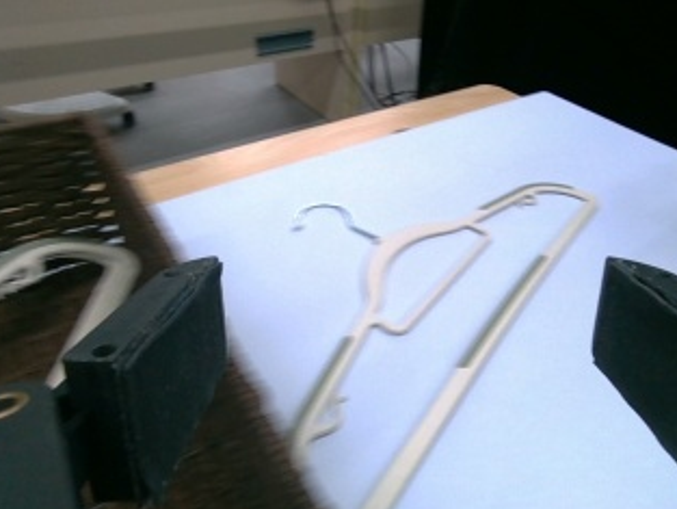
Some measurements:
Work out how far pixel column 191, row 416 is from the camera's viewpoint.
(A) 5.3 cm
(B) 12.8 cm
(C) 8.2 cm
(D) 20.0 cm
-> (C) 8.2 cm
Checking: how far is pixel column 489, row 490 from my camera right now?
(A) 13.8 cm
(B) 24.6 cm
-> (B) 24.6 cm
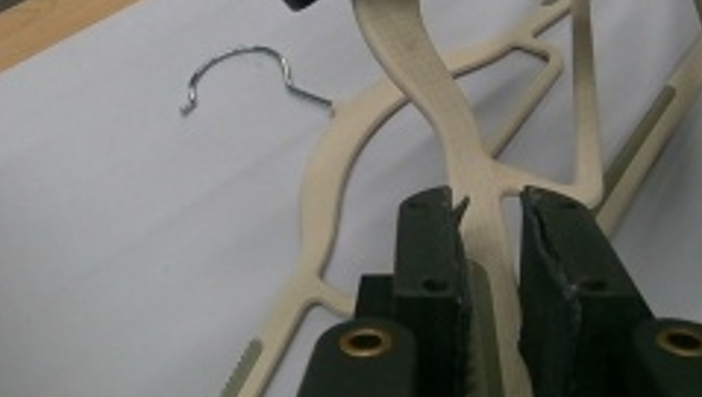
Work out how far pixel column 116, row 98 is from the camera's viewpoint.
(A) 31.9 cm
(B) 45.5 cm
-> (A) 31.9 cm
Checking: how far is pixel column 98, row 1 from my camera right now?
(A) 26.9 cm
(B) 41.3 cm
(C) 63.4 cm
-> (B) 41.3 cm
